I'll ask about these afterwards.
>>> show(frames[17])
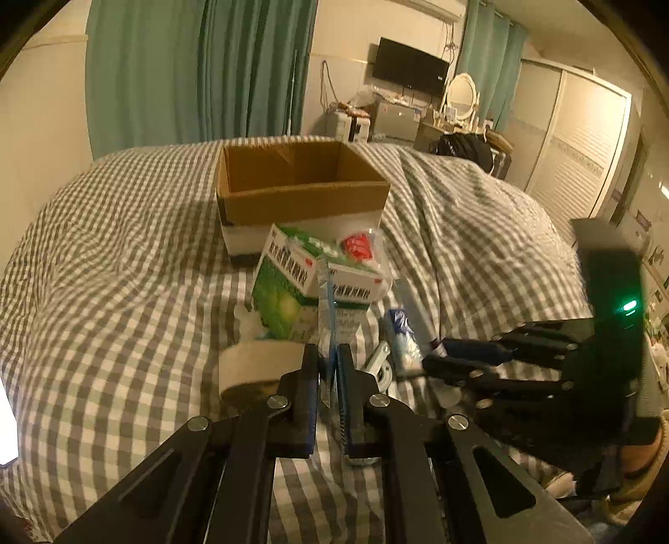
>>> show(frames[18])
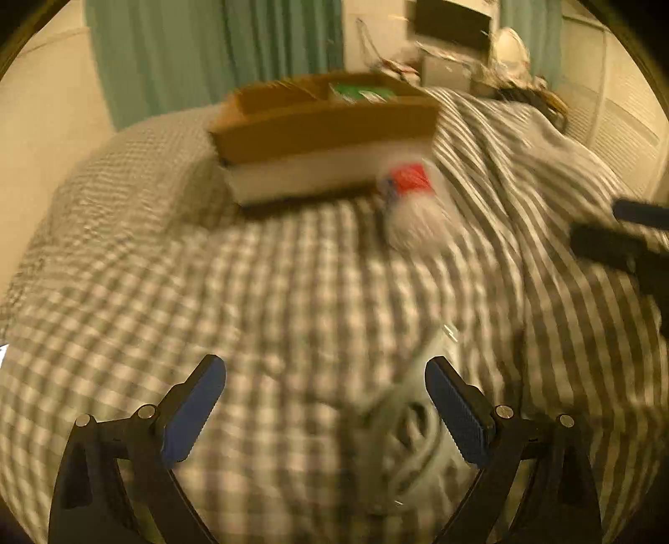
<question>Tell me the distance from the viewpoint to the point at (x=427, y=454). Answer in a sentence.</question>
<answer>The point at (x=427, y=454) appears at a camera distance of 4.5 inches.</answer>
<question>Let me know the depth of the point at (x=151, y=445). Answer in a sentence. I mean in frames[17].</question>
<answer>Measured from the camera, the point at (x=151, y=445) is 4.3 inches away.</answer>
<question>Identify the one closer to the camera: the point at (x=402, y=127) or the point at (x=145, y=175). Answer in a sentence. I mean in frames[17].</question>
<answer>Of the point at (x=145, y=175) and the point at (x=402, y=127), the one nearer the lens is the point at (x=145, y=175).</answer>
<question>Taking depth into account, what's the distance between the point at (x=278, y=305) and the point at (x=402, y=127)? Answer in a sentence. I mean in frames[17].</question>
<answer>The estimated distance from the point at (x=402, y=127) to the point at (x=278, y=305) is 83.9 inches.</answer>
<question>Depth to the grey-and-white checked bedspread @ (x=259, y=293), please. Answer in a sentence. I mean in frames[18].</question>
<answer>The picture puts the grey-and-white checked bedspread @ (x=259, y=293) at a depth of 7.4 inches.</answer>
